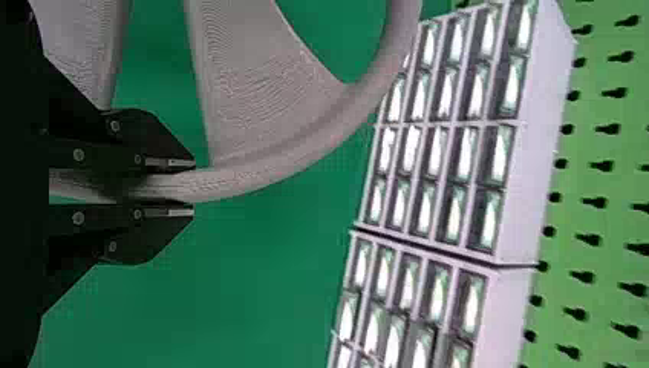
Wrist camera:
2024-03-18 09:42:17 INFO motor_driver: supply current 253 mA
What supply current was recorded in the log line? 253 mA
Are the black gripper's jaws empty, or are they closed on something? The jaws are closed on the rim of a grey, wheel-like object.
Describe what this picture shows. A black gripper holds a grey spoked wheel by its rim against a green background, beside cabinets of small clear-fronted drawers and a green pegboard.
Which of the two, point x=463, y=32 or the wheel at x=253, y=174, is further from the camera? Point x=463, y=32
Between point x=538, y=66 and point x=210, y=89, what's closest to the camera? Point x=210, y=89
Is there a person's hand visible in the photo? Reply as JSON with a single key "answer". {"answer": "no"}
